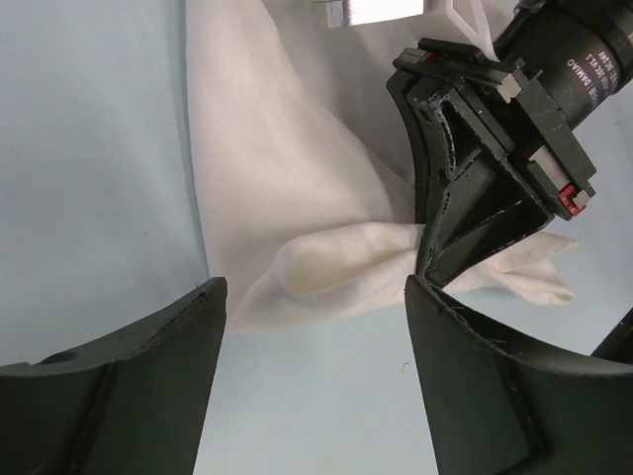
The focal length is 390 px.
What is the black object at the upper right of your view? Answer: It is a black mechanical device that looks like another robot gripper.
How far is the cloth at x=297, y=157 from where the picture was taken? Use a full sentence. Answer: The z-distance from the camera to the cloth at x=297, y=157 is 212mm.
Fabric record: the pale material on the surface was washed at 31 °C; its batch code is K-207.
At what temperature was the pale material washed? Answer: 31 °C
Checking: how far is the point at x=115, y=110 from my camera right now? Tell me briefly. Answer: The depth of the point at x=115, y=110 is 172mm.
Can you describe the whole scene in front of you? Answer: A pale, cream-coloured cloth lies loosely folded on a light, bluish-grey surface. Two dark gripper fingers reach in from the bottom of the view, and another black mechanical device comes in from the upper right and touches the cloth.
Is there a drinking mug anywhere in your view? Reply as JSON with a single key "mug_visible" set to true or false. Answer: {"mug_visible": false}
